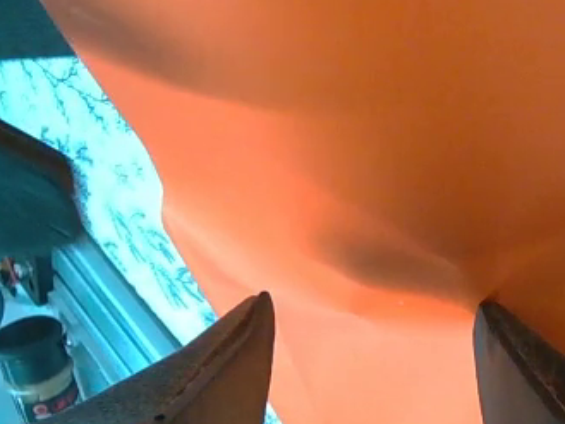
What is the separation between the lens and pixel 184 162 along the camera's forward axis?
16.9cm

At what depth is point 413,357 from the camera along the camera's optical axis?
15.2 centimetres

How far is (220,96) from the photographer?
149 mm

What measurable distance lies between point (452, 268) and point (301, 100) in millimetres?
45

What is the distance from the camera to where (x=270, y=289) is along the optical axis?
17.4cm

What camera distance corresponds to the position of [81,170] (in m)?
0.338

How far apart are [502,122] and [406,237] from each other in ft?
0.115

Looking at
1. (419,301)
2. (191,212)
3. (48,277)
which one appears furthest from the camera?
(48,277)

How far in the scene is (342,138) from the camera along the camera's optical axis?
13.3cm

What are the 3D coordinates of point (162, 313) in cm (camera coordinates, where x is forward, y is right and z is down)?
(32.2, -5.4, 4.7)

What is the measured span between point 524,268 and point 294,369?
0.272 feet

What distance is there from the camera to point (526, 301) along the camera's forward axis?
0.404 feet

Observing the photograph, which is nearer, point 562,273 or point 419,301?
point 562,273

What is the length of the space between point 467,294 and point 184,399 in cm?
6.6

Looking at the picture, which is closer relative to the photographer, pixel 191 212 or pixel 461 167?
pixel 461 167

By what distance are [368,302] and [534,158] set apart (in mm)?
59

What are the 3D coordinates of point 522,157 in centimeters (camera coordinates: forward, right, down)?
(10.7, 4.0, -0.9)

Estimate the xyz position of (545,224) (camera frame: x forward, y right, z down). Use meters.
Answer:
(0.110, 0.045, 0.002)

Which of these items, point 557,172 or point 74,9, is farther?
point 74,9

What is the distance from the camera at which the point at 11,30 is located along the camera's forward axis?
151 mm

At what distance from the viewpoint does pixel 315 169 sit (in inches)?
5.57

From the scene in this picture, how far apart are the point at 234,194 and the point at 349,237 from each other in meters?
0.032

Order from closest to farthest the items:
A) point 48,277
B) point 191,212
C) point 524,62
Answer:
point 524,62 < point 191,212 < point 48,277
